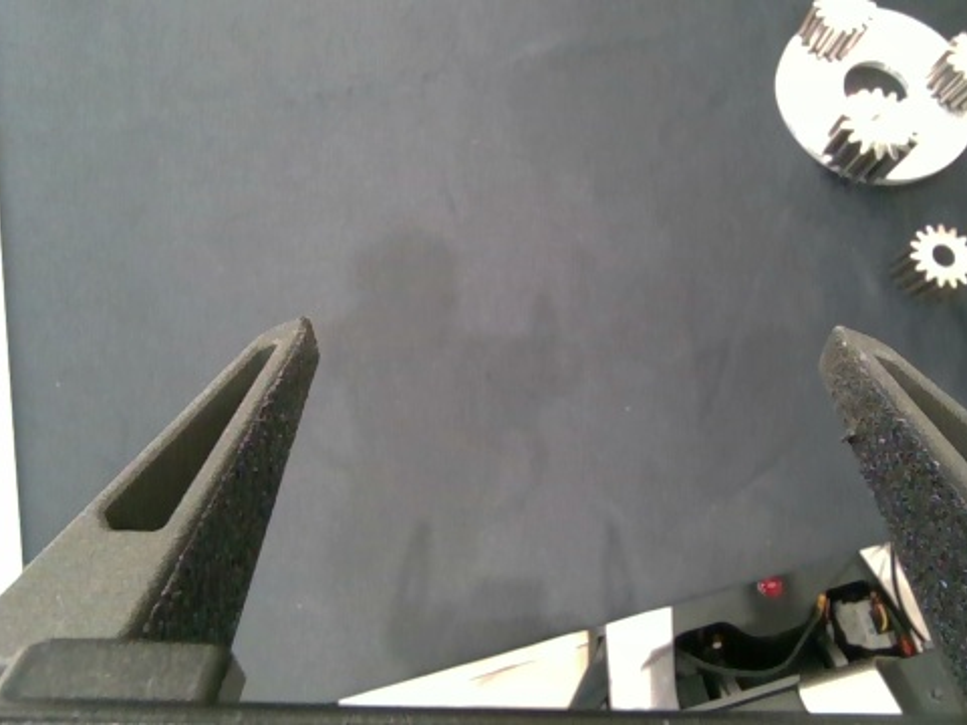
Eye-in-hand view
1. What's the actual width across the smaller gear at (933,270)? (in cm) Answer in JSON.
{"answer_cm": 3.9}
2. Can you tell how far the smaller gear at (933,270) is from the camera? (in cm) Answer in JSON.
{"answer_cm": 39.6}
